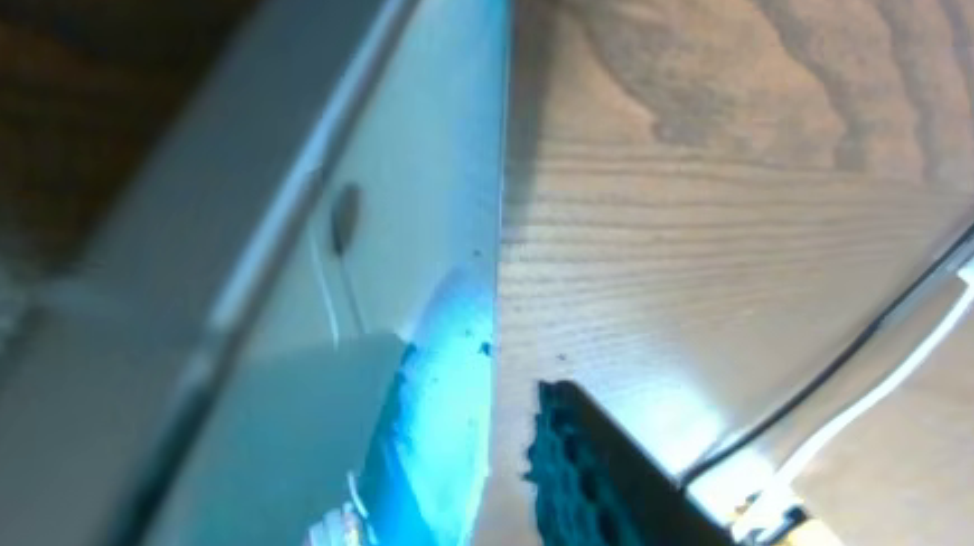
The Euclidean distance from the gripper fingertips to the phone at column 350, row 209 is 0.047 metres.
